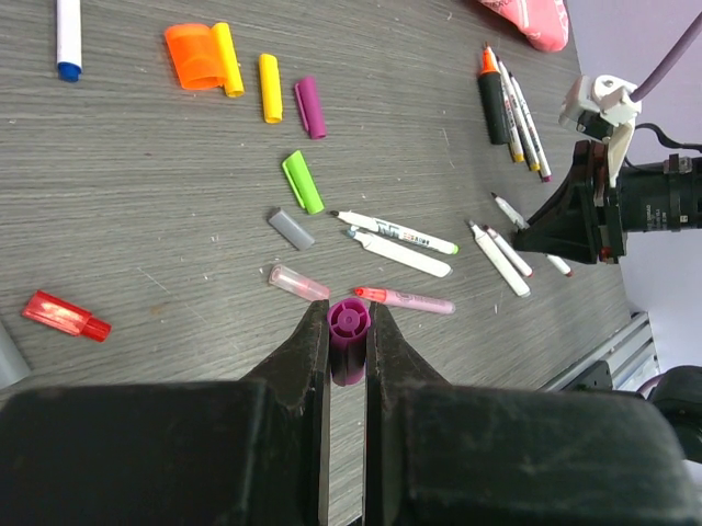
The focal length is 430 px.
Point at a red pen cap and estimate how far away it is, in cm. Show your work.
Position in the image: (47, 309)
Endpoints: (62, 331), (73, 305)
Size in the image = √((73 − 62)² + (331 − 305)²) = 28 px
True size ≈ 1.2 cm
Distance = focal length × true size ÷ size in the image = 430 × 1.2 ÷ 28 = 18.4 cm
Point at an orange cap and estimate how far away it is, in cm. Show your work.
Position in the image: (193, 49)
Endpoints: (174, 63), (217, 49)
Size in the image = √((217 − 174)² + (63 − 49)²) = 45 px
True size ≈ 2.6 cm
Distance = focal length × true size ÷ size in the image = 430 × 2.6 ÷ 45 = 24.8 cm
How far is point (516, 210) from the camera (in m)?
0.464
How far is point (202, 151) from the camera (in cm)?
24.7
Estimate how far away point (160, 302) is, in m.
0.221
